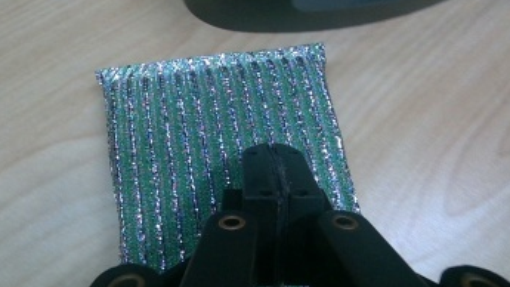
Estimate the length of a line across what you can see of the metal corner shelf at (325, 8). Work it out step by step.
True span ≈ 11.5 cm
Endpoints: (188, 8), (423, 8)
Span in the image = 423 − 188 = 235 px
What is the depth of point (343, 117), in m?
0.138
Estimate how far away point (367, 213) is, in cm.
12.5
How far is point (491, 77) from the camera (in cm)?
14.8
